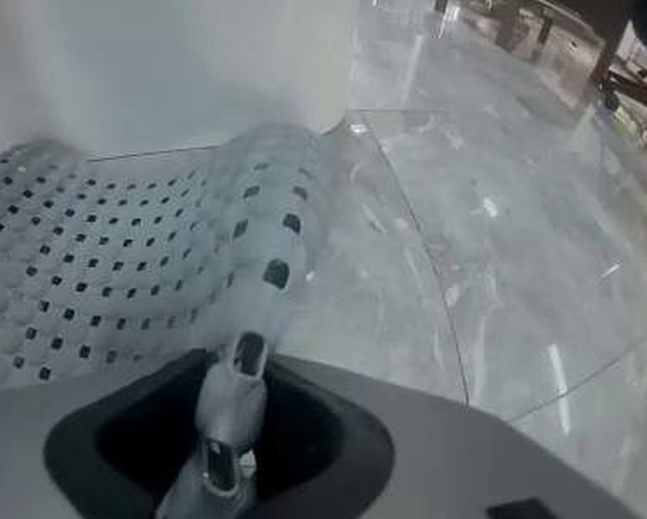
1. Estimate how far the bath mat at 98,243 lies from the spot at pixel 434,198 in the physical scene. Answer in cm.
About 34.4 centimetres.
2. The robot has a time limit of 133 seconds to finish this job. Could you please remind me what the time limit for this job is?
The time limit for this job is 133 seconds.
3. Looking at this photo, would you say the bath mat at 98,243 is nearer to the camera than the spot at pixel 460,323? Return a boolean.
True
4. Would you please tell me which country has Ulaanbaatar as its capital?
Ulaanbaatar is the capital of Mongolia.
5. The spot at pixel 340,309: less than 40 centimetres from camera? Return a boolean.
True
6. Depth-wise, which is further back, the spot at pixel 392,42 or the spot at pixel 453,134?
The spot at pixel 392,42.
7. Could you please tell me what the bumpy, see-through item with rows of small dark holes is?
It looks like a translucent plastic bath mat.
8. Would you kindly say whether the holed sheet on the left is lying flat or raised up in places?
Raised up in places
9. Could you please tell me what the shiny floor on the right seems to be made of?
Polished stone or marble-look tile
